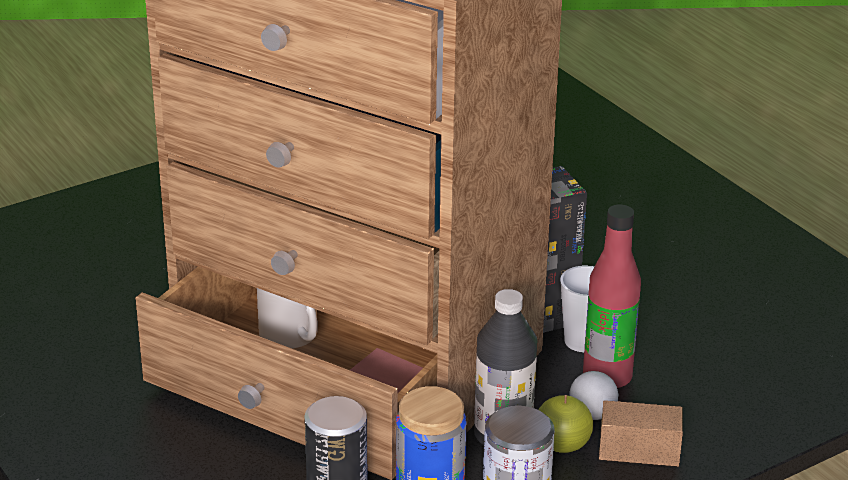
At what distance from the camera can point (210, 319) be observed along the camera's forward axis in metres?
2.011

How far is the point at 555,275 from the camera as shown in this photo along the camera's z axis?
218.5 cm

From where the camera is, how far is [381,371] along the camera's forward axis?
6.969 ft

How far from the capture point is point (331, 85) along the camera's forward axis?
6.030 feet

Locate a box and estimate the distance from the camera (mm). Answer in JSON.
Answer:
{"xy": [641, 433], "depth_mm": 1995}

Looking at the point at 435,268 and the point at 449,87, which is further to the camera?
the point at 435,268

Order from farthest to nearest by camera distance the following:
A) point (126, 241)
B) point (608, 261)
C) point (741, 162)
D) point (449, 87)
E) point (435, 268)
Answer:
point (741, 162) → point (126, 241) → point (608, 261) → point (435, 268) → point (449, 87)

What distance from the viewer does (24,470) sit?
1.997 m

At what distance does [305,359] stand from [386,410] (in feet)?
0.356

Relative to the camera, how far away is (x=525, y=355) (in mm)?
1970

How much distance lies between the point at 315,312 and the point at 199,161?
24.3cm

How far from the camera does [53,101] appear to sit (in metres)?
4.080

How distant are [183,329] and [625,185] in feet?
2.520

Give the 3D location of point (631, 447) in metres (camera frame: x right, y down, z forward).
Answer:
(0.233, 0.233, 2.007)

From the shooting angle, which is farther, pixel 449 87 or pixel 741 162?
pixel 741 162

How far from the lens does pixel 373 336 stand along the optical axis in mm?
2189

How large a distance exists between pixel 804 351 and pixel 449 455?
1.807 feet

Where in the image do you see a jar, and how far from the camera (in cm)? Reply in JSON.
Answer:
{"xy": [430, 435], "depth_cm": 186.8}

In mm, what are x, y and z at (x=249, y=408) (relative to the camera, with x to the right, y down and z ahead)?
(-194, 188, 1991)
